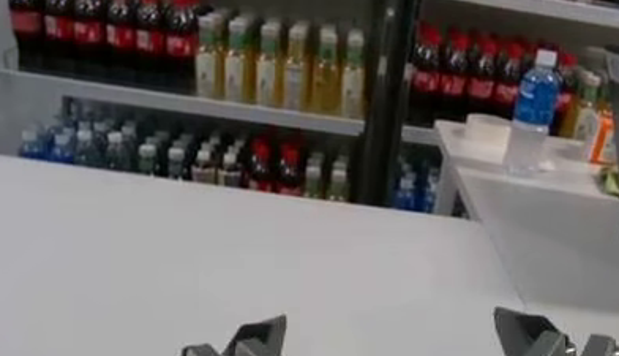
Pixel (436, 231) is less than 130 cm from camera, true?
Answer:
Yes.
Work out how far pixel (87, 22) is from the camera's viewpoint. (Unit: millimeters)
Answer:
Approximately 1320 mm.
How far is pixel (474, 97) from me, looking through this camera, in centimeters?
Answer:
Approximately 130.1 cm.
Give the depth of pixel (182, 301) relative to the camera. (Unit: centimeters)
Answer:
Approximately 42.8 cm.
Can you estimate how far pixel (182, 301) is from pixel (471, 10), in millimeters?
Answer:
Approximately 1275 mm.
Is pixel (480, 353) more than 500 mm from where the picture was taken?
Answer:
No.
